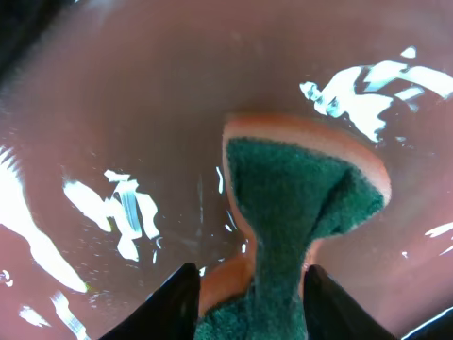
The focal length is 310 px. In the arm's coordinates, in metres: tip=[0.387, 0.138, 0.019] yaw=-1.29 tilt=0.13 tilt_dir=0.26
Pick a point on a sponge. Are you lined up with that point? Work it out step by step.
Sponge: at (309, 180)
Spot straight below the gripper: (249, 279)
Error right in the picture: about 0.017 m
Error up in the picture: about 0.030 m
Picture right, in the arm's axes = (cos(yaw), sin(yaw)) = (cos(-1.29), sin(-1.29)) = (0.277, -0.961)
Picture up, in the arm's axes = (-sin(yaw), cos(yaw)) = (0.961, 0.277)
Move = error right * picture right + error up * picture up = 0.017 * (0.277, -0.961) + 0.030 * (0.961, 0.277) = (0.034, -0.008) m
Goal = tip + move = (0.387, 0.138) + (0.034, -0.008) = (0.421, 0.130) m
Length of the move = sqrt(0.034^2 + (-0.008)^2) = 0.035 m
Lined up (within 0.02 m)? 0.035 >= 0.02, so no
